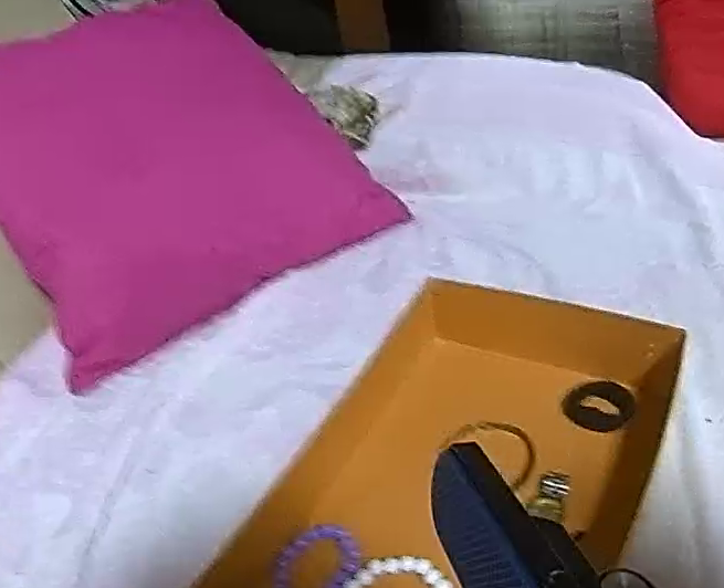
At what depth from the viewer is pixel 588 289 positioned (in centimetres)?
57.9

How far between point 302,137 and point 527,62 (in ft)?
1.262

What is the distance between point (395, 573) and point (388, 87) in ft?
2.137

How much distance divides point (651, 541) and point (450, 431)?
0.526 ft

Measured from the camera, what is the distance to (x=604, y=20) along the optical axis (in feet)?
3.666

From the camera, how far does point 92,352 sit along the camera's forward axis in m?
0.559

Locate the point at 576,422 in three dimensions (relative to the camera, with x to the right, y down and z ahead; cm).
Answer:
(14.9, 8.6, 44.6)

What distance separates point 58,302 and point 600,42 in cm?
103.7

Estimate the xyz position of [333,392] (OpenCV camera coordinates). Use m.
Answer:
(-0.021, 0.076, 0.524)

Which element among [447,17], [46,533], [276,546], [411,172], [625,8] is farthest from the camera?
[447,17]

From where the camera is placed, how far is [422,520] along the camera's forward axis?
1.337ft

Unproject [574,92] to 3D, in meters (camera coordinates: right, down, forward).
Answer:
(0.280, -0.249, 0.817)

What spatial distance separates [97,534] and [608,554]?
1.113 ft

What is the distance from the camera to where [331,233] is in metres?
0.681

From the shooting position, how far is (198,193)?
612 mm

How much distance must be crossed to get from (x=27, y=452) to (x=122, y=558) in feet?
0.505

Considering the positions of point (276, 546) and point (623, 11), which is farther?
point (623, 11)

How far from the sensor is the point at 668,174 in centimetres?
70.1

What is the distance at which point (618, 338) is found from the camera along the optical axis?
448 millimetres

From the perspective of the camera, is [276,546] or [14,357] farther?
[14,357]

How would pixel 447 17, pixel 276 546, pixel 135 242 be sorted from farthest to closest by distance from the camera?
1. pixel 447 17
2. pixel 135 242
3. pixel 276 546

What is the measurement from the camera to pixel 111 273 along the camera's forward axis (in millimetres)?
559

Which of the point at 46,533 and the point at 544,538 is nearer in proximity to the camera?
the point at 544,538
